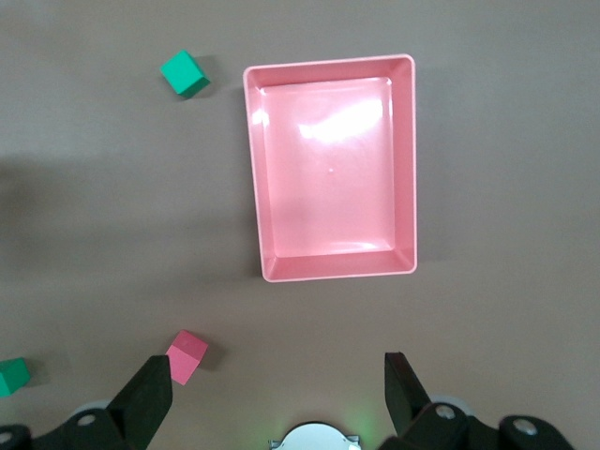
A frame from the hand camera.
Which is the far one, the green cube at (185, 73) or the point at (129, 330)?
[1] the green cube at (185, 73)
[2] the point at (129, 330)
[2] the point at (129, 330)
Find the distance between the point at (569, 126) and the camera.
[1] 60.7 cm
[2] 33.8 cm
[1] 60.7 cm
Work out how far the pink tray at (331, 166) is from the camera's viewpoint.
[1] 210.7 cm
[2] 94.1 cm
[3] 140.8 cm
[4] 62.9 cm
[4] 62.9 cm
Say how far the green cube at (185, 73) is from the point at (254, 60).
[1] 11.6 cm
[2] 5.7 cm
[1] 11.6 cm
